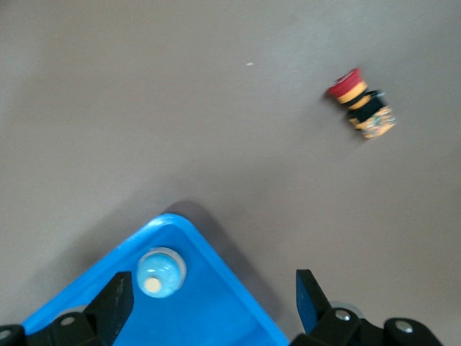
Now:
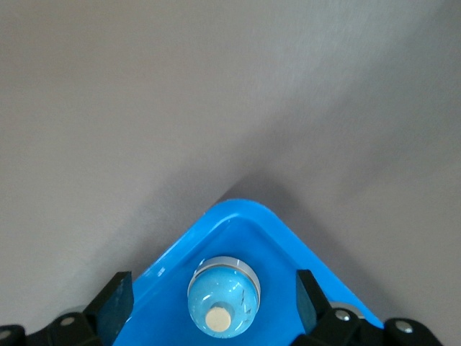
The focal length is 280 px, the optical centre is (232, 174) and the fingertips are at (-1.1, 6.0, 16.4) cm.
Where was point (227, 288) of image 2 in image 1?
[161, 267]
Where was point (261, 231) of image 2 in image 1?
[187, 236]
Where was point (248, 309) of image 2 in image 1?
[173, 281]
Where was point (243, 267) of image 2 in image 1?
[175, 255]
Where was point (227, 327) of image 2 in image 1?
[158, 290]
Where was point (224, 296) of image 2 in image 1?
[158, 272]
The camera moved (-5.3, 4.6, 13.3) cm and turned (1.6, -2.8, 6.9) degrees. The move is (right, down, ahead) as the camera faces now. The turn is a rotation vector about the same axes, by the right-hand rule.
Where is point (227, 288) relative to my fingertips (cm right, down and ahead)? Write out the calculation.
In image 1: (161, 267)
Lens distortion: small
Corrected for the turn = (161, 267) rotated by (-1.6, 2.8, -6.9) degrees = (187, 282)
Shift in x = 187 - 227 = -40 px
Pixels from centre = 187 - 232 = -45 px
Depth = (focal length × move right - pixels from centre × move ahead) / shift = (280 × (-5.3) - (-45) × 13.3) / (-40) = (-1484 - (-598.5)) / (-40) = -885.5 / (-40) = 22.1 cm
Right of the camera = (x - centre x) × depth / focal length = (227 - 232) × 22.1 / 280 = -0.4 cm
Down from the camera = (y - centre y) × depth / focal length = (288 - 174) × 22.1 / 280 = 9.0 cm
Offset = (right, down, depth) - fingertips = (-0.4, 9.0, 22.1) - (-1.1, 6.0, 16.4) = (0.7, 3.0, 5.7) cm
Would the fingertips close on that exact spot? no
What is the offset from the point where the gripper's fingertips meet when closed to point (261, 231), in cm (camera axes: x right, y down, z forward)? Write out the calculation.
In image 1: (187, 236)
Lens distortion: small
Corrected for the turn = (187, 236) rotated by (-1.6, 2.8, -6.9) degrees = (209, 248)
Shift in x = 209 - 261 = -52 px
Pixels from centre = 209 - 232 = -23 px
Depth = (focal length × move right - pixels from centre × move ahead) / shift = (280 × (-5.3) - (-23) × 13.3) / (-52) = (-1484 - (-305.9)) / (-52) = -1178.1 / (-52) = 22.7 cm
Right of the camera = (x - centre x) × depth / focal length = (261 - 232) × 22.7 / 280 = 2.4 cm
Down from the camera = (y - centre y) × depth / focal length = (231 - 174) × 22.7 / 280 = 4.6 cm
Offset = (right, down, depth) - fingertips = (2.4, 4.6, 22.7) - (-1.1, 6.0, 16.4) = (3.5, -1.4, 6.3) cm
Would the fingertips close on that exact spot? no
